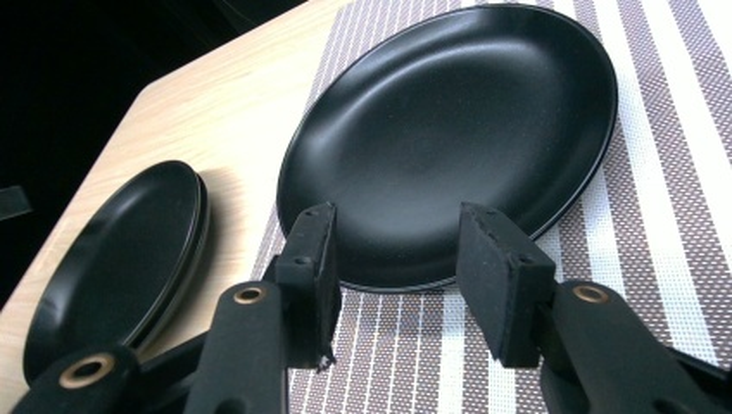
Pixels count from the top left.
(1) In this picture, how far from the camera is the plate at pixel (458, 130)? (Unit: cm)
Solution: The plate at pixel (458, 130) sits about 24.6 cm away.
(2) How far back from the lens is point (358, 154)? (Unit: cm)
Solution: 28.0 cm.
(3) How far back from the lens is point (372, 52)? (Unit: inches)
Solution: Roughly 12.0 in from the viewpoint.
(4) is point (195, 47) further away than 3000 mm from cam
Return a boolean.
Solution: False
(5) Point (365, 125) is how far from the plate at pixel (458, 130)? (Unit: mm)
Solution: Around 78 mm, point to point.
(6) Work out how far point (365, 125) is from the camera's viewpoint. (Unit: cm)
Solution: Somewhere near 29.3 cm.
